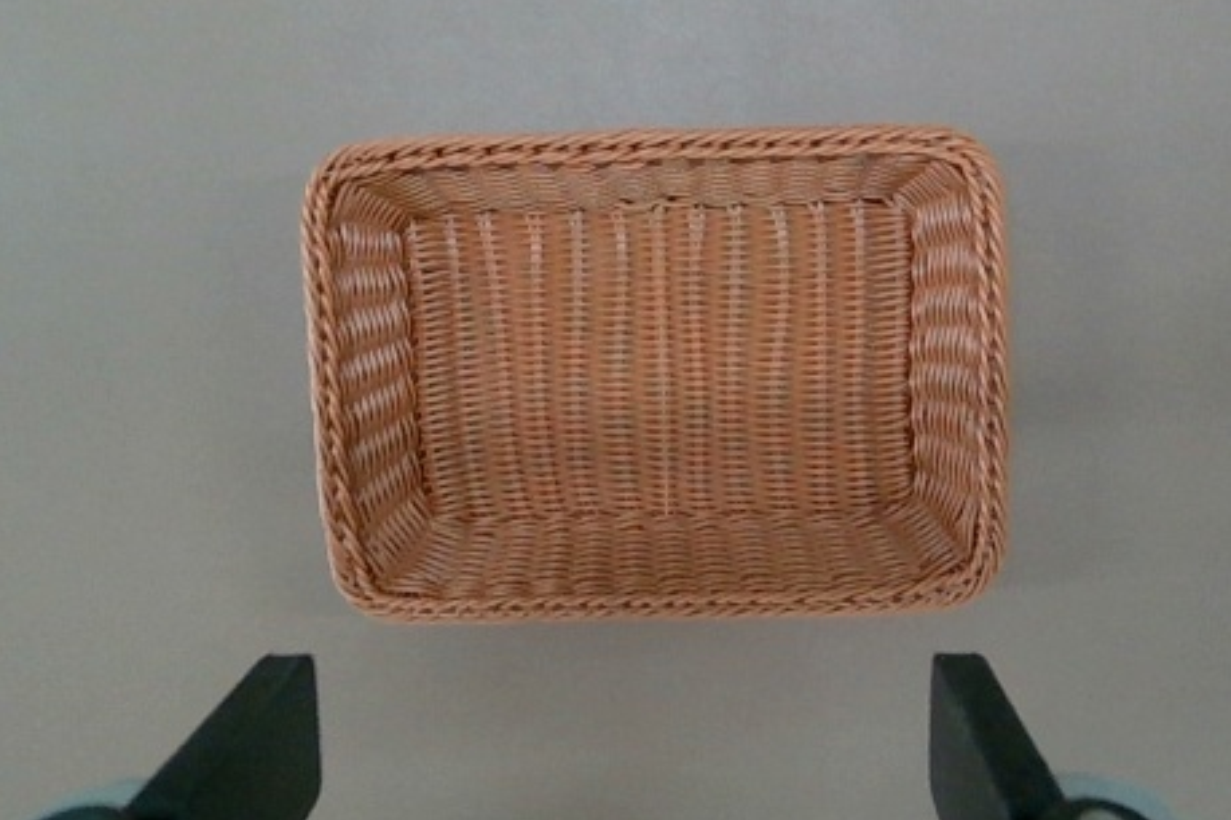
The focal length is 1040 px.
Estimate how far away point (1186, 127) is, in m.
0.563
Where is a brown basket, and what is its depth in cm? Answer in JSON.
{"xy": [655, 143], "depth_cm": 50.2}
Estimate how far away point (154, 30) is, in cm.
55.9
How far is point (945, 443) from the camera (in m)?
0.547
